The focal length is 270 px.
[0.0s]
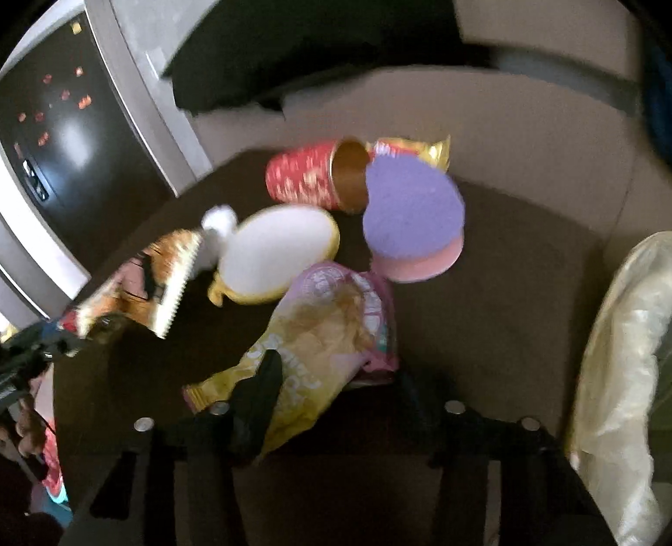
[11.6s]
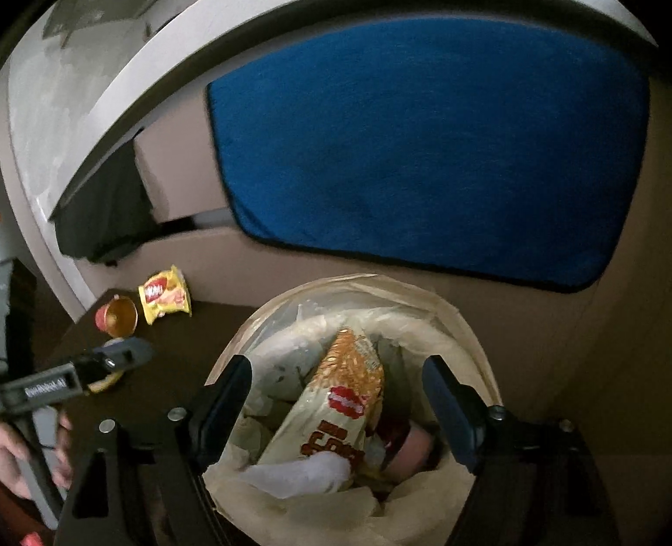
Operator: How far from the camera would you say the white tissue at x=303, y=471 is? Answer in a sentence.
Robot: The distance from the camera to the white tissue at x=303, y=471 is 15.2cm.
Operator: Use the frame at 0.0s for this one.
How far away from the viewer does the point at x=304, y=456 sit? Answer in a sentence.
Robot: The image puts the point at x=304, y=456 at a depth of 11.2cm.
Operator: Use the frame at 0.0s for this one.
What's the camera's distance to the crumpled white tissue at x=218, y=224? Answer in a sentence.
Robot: The distance between the lens and the crumpled white tissue at x=218, y=224 is 23.4cm.
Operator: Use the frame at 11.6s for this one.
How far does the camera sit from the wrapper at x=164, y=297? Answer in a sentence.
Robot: The wrapper at x=164, y=297 appears at a camera distance of 35.7cm.
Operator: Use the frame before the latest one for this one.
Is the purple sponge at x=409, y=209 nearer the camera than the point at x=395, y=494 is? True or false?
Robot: false
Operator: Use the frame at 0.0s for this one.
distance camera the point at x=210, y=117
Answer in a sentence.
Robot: The camera is separated from the point at x=210, y=117 by 52.1cm.
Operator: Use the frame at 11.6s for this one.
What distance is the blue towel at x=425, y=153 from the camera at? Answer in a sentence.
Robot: Measured from the camera, the blue towel at x=425, y=153 is 16.7cm away.
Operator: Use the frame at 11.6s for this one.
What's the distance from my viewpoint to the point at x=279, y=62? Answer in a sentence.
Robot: The range from the camera to the point at x=279, y=62 is 15.3cm.
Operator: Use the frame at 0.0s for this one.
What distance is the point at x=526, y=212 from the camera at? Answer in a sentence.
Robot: The camera's distance to the point at x=526, y=212 comes out to 18.7cm.
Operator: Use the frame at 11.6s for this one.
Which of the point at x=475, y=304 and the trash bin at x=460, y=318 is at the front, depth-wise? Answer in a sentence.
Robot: In the depth comparison of the point at x=475, y=304 and the trash bin at x=460, y=318, the closer one is the trash bin at x=460, y=318.
